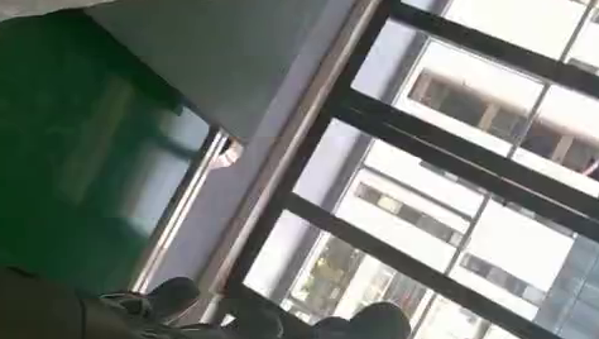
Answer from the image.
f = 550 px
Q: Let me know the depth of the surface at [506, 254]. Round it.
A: 2.8m
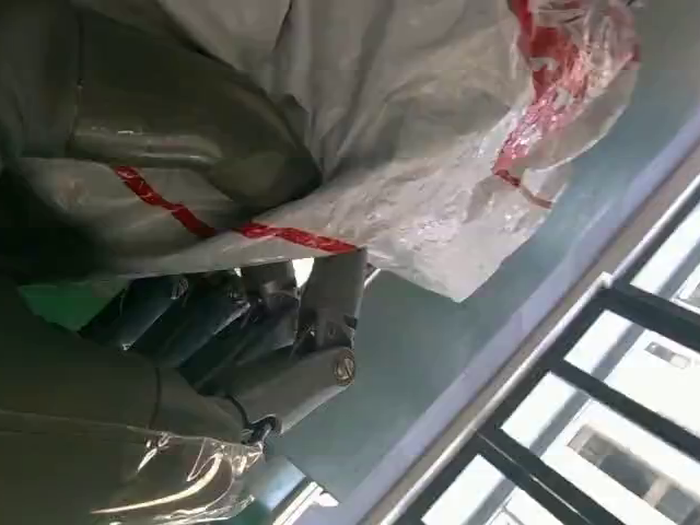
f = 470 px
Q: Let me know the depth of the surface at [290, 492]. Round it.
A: 0.6m
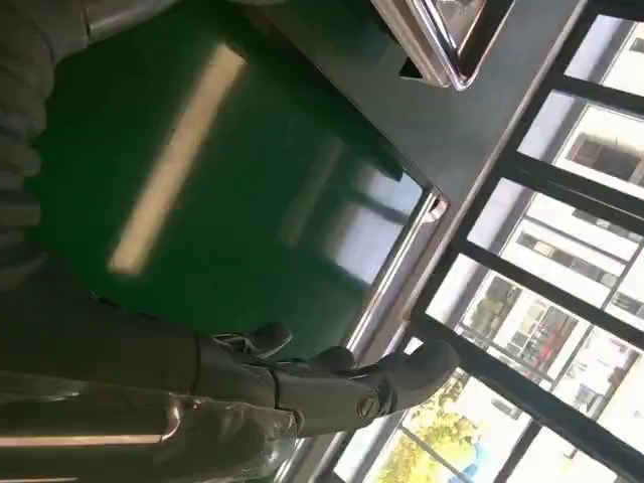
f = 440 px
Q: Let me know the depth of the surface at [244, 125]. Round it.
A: 0.4m
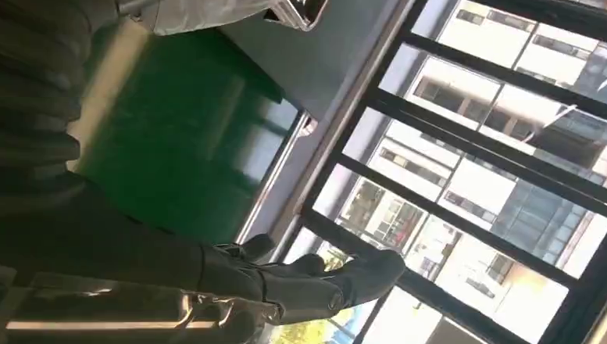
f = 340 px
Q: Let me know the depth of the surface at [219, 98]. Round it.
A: 0.5m
